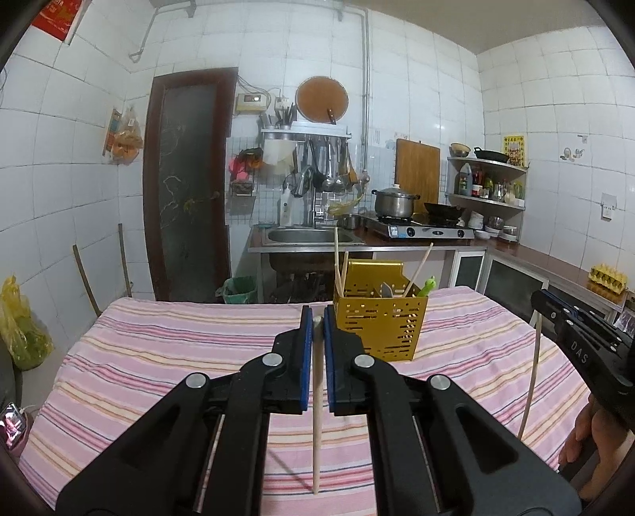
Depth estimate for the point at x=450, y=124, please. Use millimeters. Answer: 1713 millimeters.
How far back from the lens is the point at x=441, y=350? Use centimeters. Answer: 40.8 centimeters.
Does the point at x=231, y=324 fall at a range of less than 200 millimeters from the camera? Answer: No.
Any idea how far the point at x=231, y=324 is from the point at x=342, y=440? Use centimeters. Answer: 32.7 centimeters.
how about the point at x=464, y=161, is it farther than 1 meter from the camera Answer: Yes.
